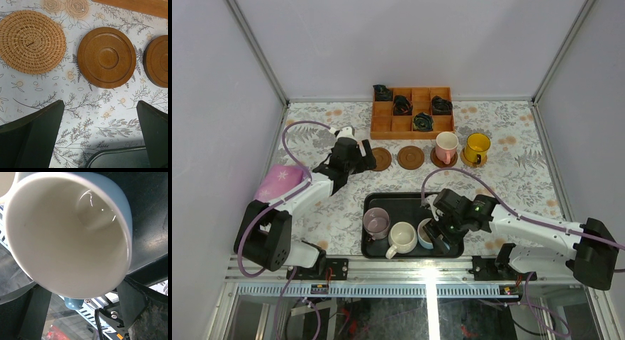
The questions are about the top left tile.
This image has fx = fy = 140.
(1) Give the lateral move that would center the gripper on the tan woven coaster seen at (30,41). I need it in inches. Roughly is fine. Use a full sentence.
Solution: The left/right displacement of the tan woven coaster seen at (30,41) relative to the tool tip is 4in left.
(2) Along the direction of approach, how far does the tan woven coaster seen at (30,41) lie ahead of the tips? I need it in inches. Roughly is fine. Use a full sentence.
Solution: Along where the gripper points, the separation between its tips and the tan woven coaster seen at (30,41) is 4in.
